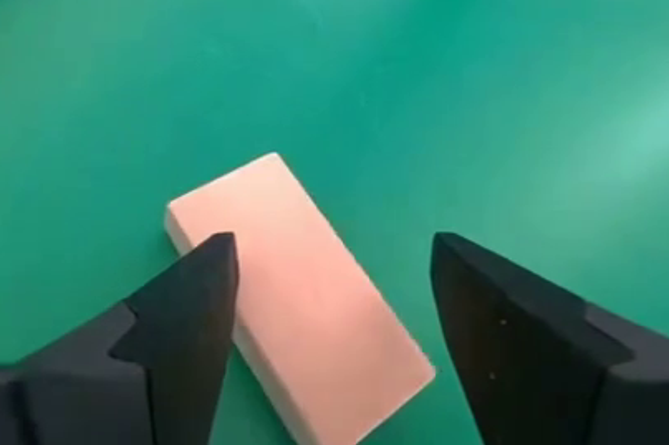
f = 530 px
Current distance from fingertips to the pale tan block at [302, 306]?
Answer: ~1.3 cm
